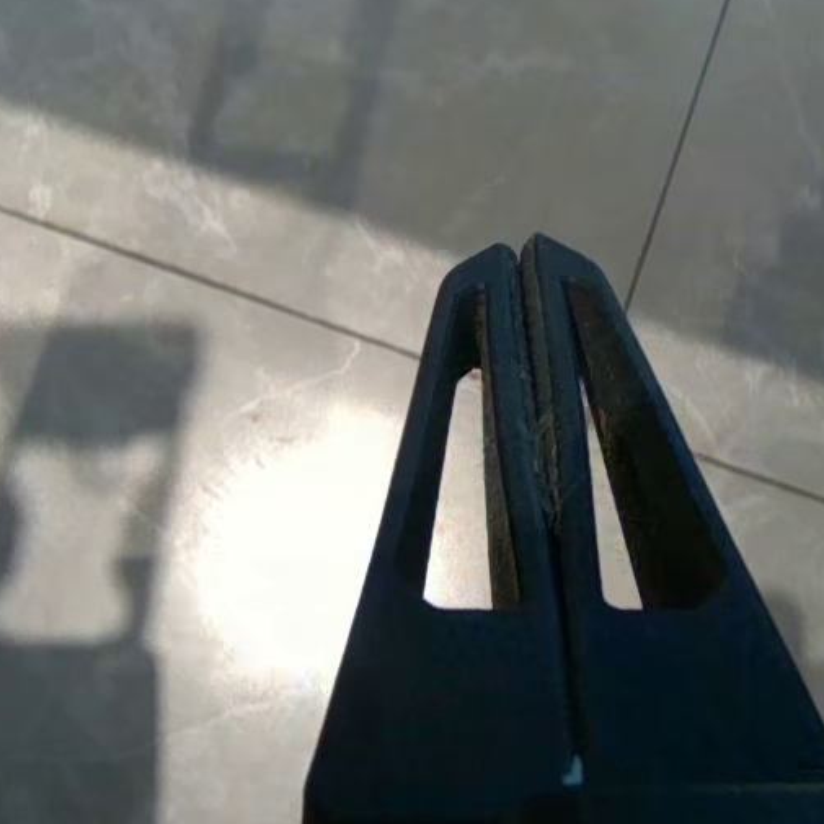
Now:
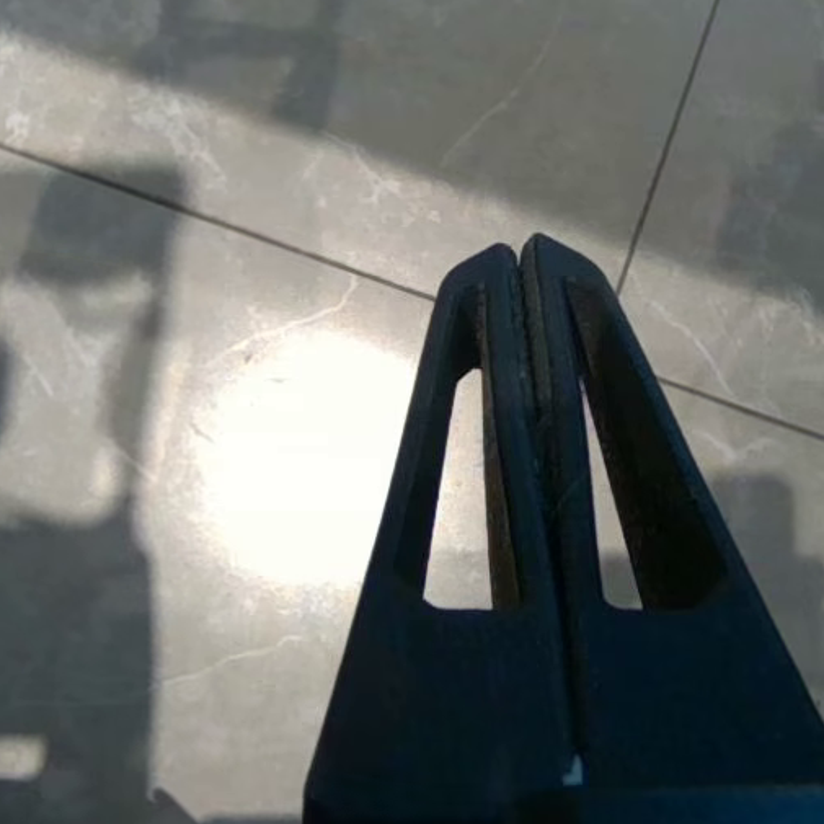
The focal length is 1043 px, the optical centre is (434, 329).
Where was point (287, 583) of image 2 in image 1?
[291, 636]
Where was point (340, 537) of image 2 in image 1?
[342, 593]
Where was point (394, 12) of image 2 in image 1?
[397, 94]
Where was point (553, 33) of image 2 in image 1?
[547, 113]
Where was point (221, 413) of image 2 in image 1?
[228, 471]
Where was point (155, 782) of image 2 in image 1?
out of view
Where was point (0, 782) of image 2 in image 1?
out of view
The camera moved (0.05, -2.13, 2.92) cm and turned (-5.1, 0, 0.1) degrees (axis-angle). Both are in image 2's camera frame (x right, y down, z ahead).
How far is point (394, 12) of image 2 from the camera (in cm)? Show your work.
Same point in image 1: (397, 94)
Lens distortion: small
With the camera's turn undone = (397, 94) rotated by (5.1, 0, -0.1) degrees = (396, -6)
Shift in y = -6 - 12 = -18 px
Pixels from centre = -6 - 329 = -335 px
Depth = (focal length × move down - pixels from centre × move ahead) / shift = (1043 × (-2.13) - (-335) × 2.92) / (-18) = (-2221.59 - (-978.2)) / (-18) = -1243.39 / (-18) = 69.1 cm
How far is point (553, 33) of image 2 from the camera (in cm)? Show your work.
Same point in image 1: (547, 113)
Lens distortion: small
With the camera's turn undone = (547, 113) rotated by (5.1, 0, -0.1) degrees = (549, 14)
Shift in y = 14 - 33 = -19 px
Pixels from centre = 14 - 329 = -315 px
Depth = (focal length × move down - pixels from centre × move ahead) / shift = (1043 × (-2.13) - (-315) × 2.92) / (-19) = (-2221.59 - (-919.8)) / (-19) = -1301.79 / (-19) = 68.5 cm
